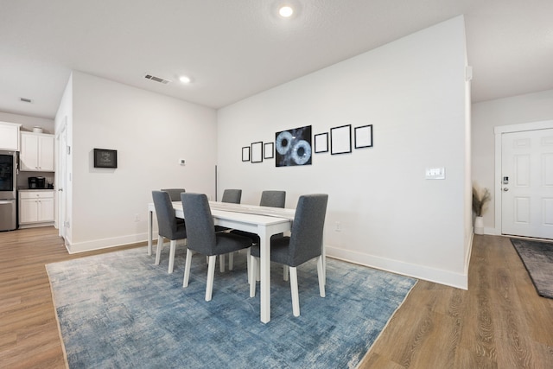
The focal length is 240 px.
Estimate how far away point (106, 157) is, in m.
3.702
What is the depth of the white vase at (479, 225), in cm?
471.1
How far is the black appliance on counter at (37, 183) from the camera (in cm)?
551.6
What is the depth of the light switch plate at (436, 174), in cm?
244.3
